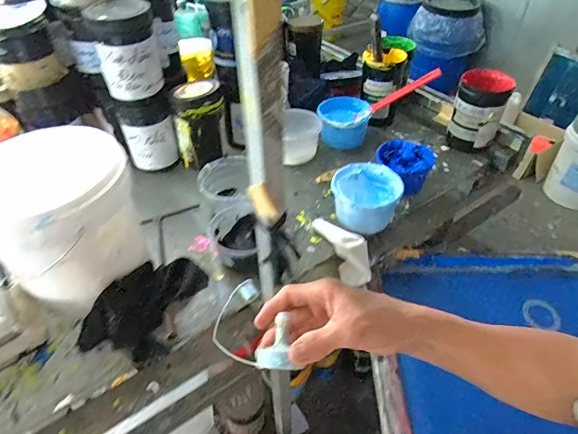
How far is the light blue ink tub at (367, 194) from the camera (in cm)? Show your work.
Endpoints: (330, 188), (404, 188)
Real size: about 14.2 cm
Apparent size = 404 - 330 = 74 px
Focal length: about 390 px
Distance = focal length * real size / apparent size = 390 * 14.2 / 74 = 74.8 cm
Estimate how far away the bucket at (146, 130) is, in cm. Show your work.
Endpoints: (141, 99), (157, 171)
Real size: about 16.1 cm
Apparent size = sqrt((157 - 141)^2 + (171 - 99)^2) = 74 px
Distance = focal length * real size / apparent size = 390 * 16.1 / 74 = 84.9 cm
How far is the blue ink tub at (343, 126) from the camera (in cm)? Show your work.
Endpoints: (317, 116), (369, 116)
Real size: about 12.5 cm
Apparent size = 369 - 317 = 52 px
Distance = focal length * real size / apparent size = 390 * 12.5 / 52 = 93.8 cm
